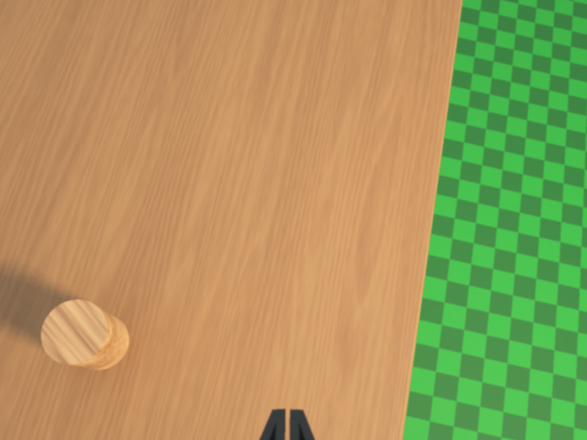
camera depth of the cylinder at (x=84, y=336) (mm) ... 294
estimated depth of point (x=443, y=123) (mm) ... 414
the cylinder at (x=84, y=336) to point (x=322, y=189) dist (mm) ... 185
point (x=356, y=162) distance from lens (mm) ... 398
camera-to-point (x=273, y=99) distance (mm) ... 410
